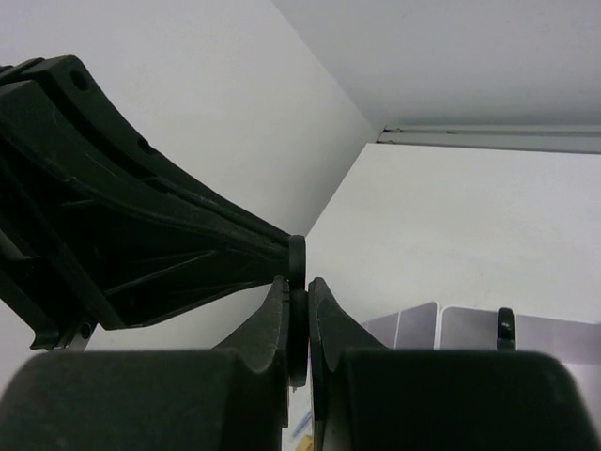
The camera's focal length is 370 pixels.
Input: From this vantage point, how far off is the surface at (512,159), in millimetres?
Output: 484
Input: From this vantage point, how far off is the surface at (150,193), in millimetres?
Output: 139
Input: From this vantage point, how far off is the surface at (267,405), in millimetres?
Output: 51
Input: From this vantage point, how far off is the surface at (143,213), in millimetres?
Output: 132
